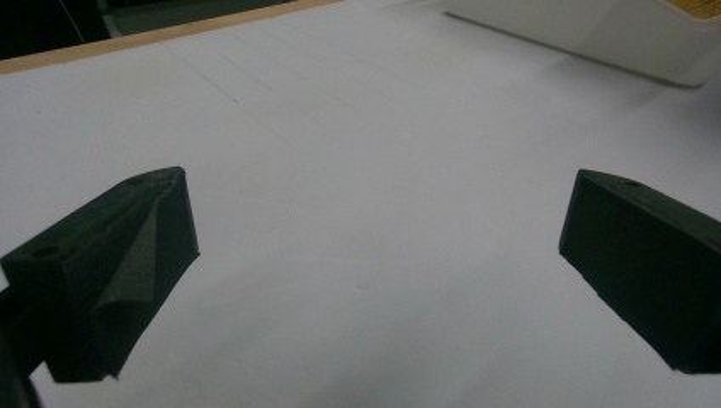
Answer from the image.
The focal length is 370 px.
Camera-wise, the spot at pixel [434, 58] or the spot at pixel [330, 259], which is closer? Answer in JSON.
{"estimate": "spot at pixel [330, 259]"}
Could you tell me how far apart the spot at pixel [434, 96] and the spot at pixel [580, 223] really are (mm)? Answer in JSON.
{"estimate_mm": 214}
camera distance: the spot at pixel [187, 19] less than the spot at pixel [565, 328]? Answer in JSON.
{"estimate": false}
I want to know how far the spot at pixel [434, 96] is from the camera. (in mm) Answer in JSON.
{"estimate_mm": 282}
Give the depth of the spot at pixel [150, 221] relative to the camera. (in mm) Answer in JSON.
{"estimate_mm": 71}
Camera-to-spot at pixel [580, 223] range (mm)? Answer in JSON.
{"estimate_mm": 87}
